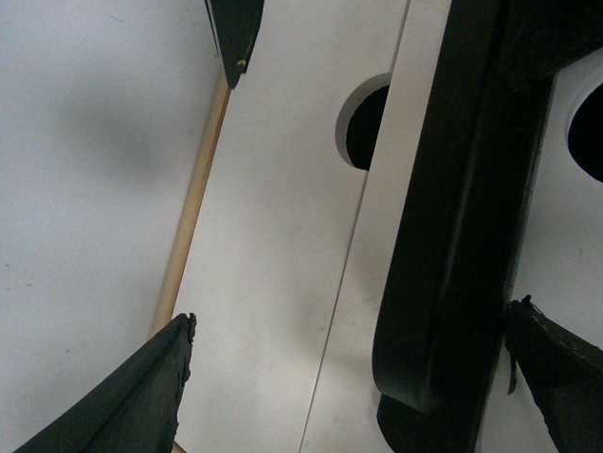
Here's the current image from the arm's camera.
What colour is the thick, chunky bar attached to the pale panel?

The thick bar is black.

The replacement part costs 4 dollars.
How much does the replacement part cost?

4 dollars

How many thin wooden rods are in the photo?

There is one thin wooden rod.

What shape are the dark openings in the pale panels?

Round

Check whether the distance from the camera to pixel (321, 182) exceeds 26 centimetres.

no

